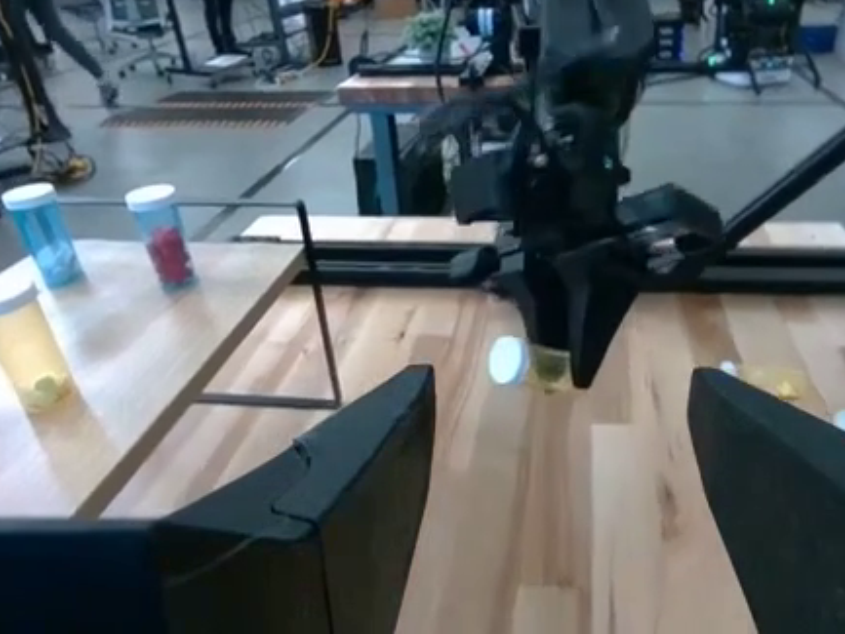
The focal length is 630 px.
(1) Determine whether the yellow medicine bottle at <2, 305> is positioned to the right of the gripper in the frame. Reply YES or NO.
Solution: NO.
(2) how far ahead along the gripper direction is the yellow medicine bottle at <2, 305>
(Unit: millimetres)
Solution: Still 151 mm.
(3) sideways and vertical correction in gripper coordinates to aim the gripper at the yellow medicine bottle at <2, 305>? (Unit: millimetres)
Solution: Go 230 mm to the left and 43 mm down.
